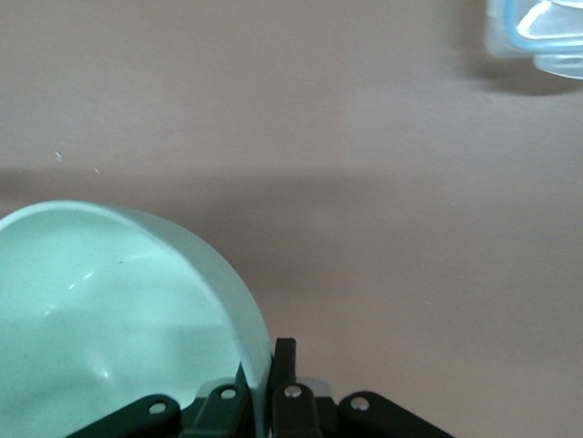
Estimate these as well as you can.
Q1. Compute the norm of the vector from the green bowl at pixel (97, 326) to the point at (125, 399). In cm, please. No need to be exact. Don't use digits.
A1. four centimetres

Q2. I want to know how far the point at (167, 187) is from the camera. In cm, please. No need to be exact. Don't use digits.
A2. forty centimetres

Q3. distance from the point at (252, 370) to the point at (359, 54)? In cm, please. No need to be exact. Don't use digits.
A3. twenty-nine centimetres

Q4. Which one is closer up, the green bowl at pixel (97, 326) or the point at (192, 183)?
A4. the green bowl at pixel (97, 326)

